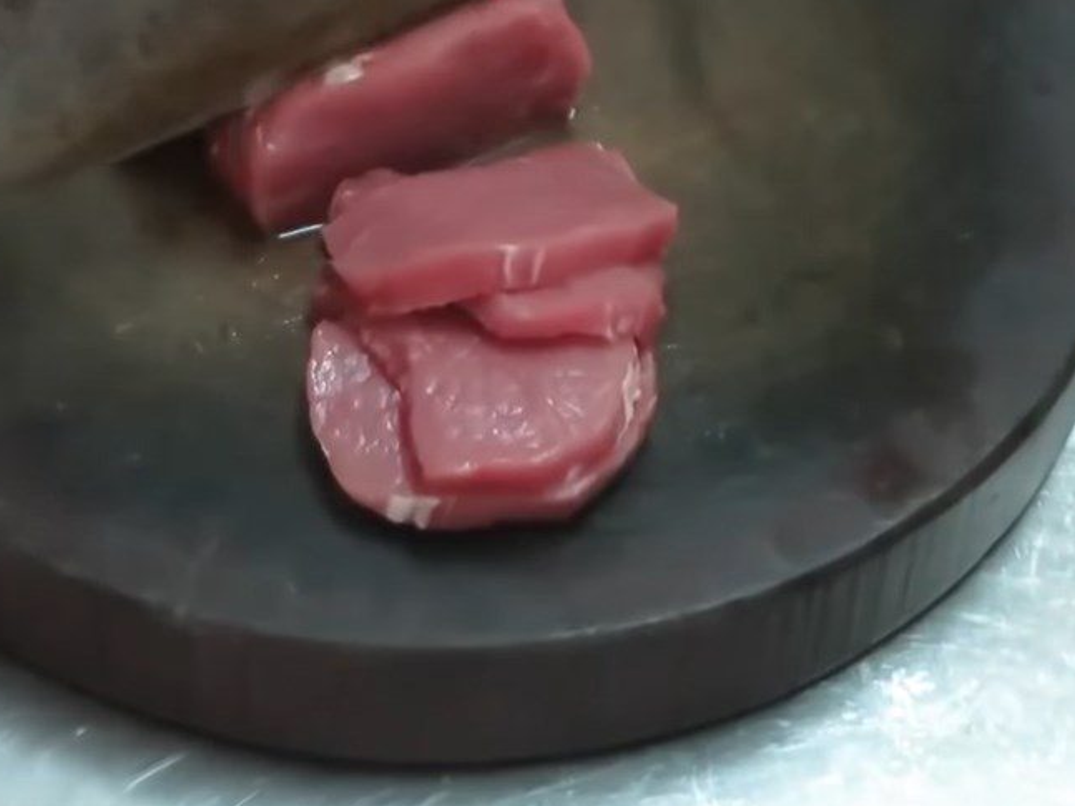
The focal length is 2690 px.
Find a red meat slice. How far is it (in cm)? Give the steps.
Location: (406, 103)
Endpoints: (226, 180), (575, 30)
Size in pixels = sqrt((575 - 226)^2 + (180 - 30)^2) = 380 px
Physical size ≈ 9.6 cm
Distance = focal length * physical size / size in pixels = 2690 * 9.6 / 380 = 68.0 cm
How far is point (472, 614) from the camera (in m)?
0.588
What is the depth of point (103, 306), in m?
0.652
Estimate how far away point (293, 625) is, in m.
0.585
